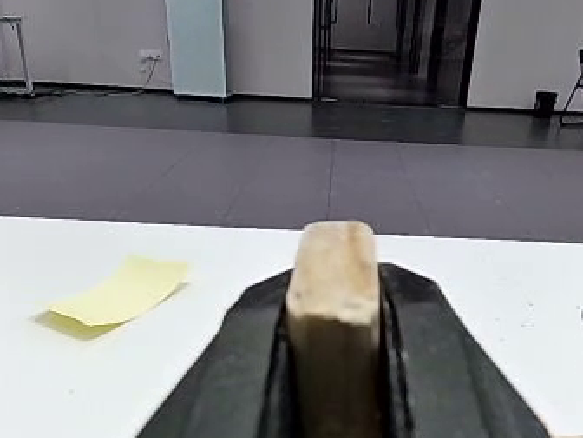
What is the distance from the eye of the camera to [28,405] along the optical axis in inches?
9.22

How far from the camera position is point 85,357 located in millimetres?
265

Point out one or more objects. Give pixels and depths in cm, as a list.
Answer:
- slat (342, 355): 6.7 cm

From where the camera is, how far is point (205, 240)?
1.309 feet

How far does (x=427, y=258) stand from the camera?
0.371 metres

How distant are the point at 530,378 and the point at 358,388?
0.692 ft

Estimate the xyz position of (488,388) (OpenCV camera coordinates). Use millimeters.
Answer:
(23, 20, 59)

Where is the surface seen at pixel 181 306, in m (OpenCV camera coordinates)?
(-0.061, 0.050, 0.308)

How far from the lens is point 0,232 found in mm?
410

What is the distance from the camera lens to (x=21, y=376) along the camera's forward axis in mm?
254

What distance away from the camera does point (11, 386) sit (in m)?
0.247

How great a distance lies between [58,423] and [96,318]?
7.7cm

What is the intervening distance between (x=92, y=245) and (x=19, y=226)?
7.2 centimetres

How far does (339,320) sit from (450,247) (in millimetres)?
343

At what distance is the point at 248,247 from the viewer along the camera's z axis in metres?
0.389
